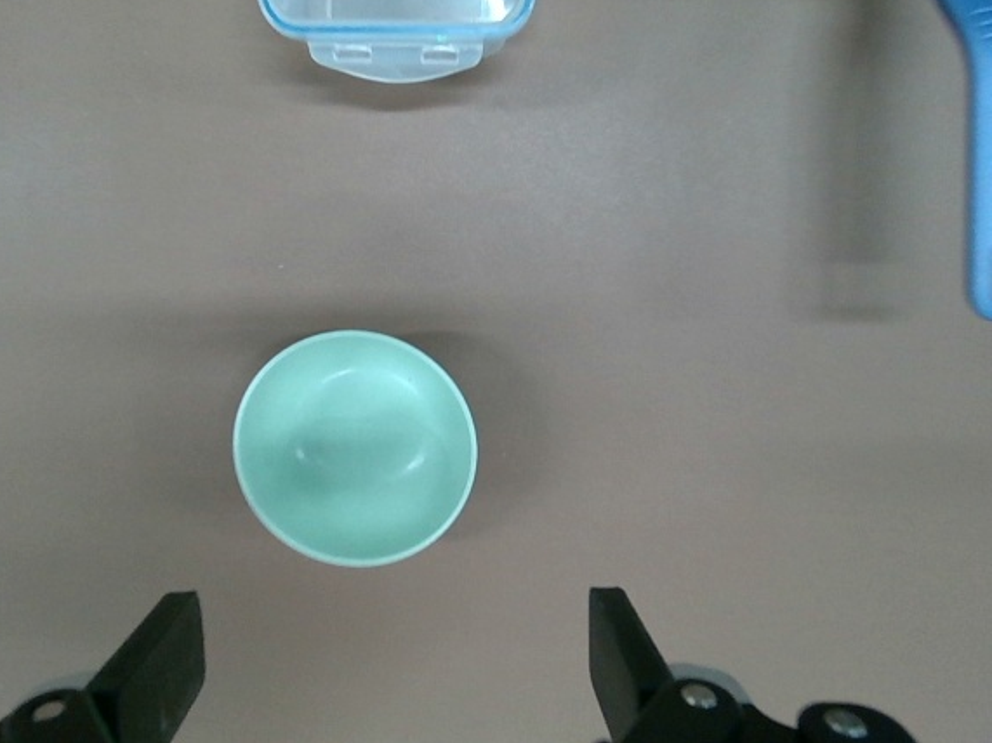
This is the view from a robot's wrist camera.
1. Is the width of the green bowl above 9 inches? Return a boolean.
false
